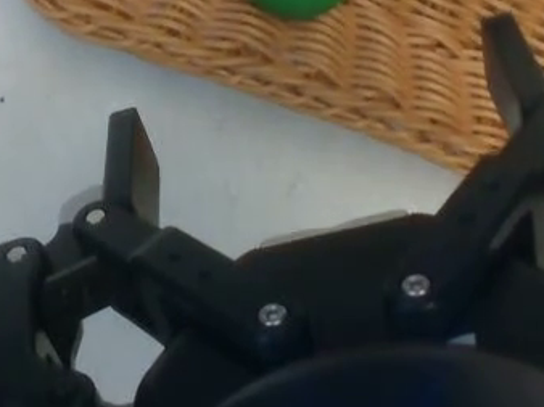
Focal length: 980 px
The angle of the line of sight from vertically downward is 29 deg.
